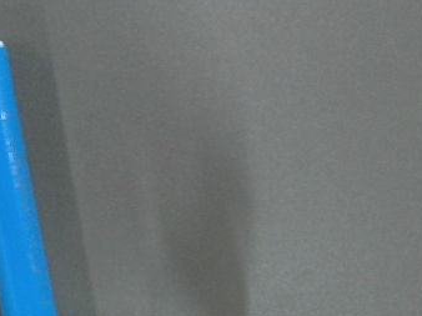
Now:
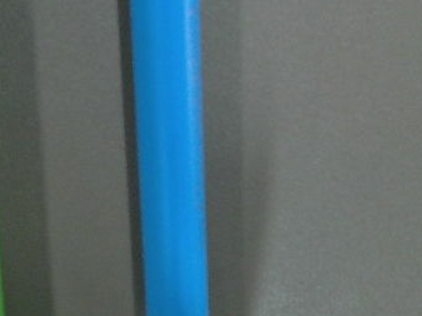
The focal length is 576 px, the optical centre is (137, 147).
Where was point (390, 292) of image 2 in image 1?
[227, 315]
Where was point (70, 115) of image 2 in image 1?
out of view
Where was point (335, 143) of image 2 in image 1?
[158, 198]
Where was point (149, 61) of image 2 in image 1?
out of view
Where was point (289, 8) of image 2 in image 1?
[100, 95]
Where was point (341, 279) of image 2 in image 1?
[183, 308]
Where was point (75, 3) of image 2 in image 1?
out of view
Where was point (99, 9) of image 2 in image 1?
out of view
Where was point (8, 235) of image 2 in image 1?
out of view
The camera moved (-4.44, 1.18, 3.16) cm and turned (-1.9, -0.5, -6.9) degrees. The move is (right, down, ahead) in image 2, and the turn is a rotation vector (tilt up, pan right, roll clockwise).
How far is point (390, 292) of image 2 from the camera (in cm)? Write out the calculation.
Same point in image 1: (227, 315)
Lens distortion: small
Without the rotation = (227, 315) rotated by (1.9, 0.5, 6.9) degrees = (212, 304)
Disparity in x = 212 - 390 = -178 px
Pixels from centre = 212 - 137 = 75 px
Depth = (focal length * move right - pixels from centre * move ahead) / disparity = (576 * (-4.44) - 75 * 3.16) / (-178) = (-2557.44 - 237) / (-178) = -2794.44 / (-178) = 15.7 cm
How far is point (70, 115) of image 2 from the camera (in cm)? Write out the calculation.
Same point in image 1: out of view, so can't triangulate
Depth ≈ 14.0 cm
